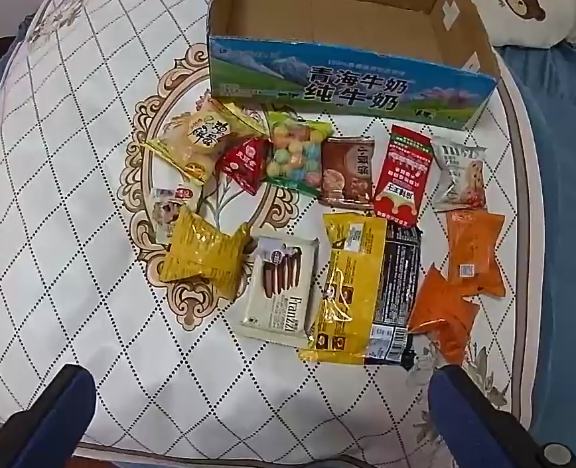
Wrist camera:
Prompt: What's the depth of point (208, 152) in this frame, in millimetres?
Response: In this image, the depth of point (208, 152) is roughly 421 millimetres.

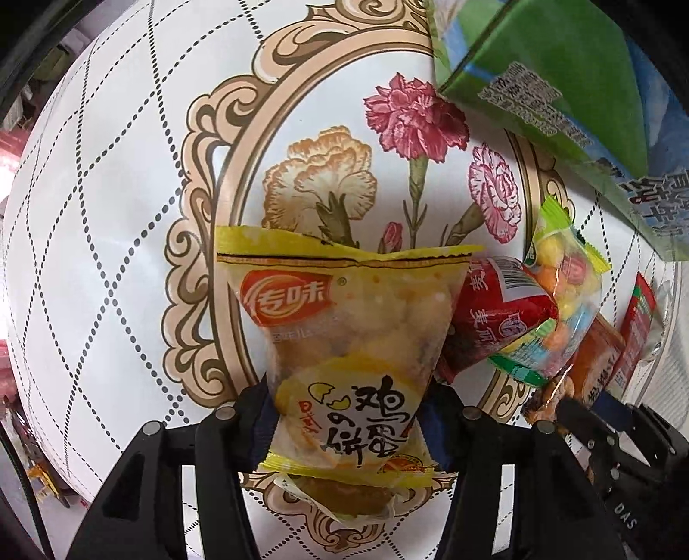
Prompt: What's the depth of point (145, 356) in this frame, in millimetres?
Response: In this image, the depth of point (145, 356) is roughly 86 millimetres.

